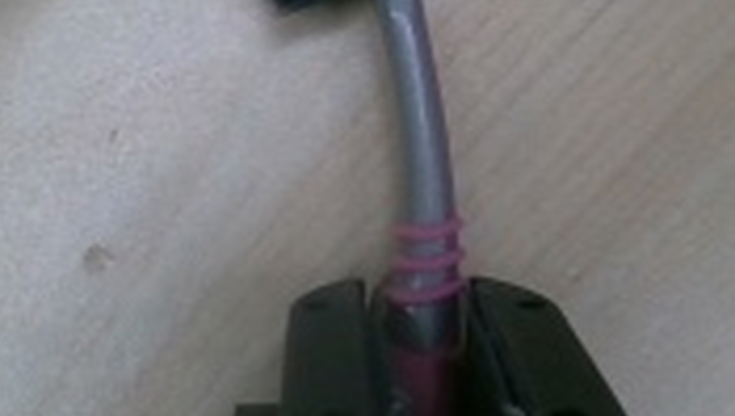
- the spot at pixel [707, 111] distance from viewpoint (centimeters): 11.7
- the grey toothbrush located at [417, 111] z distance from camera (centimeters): 10.8
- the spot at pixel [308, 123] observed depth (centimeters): 11.0
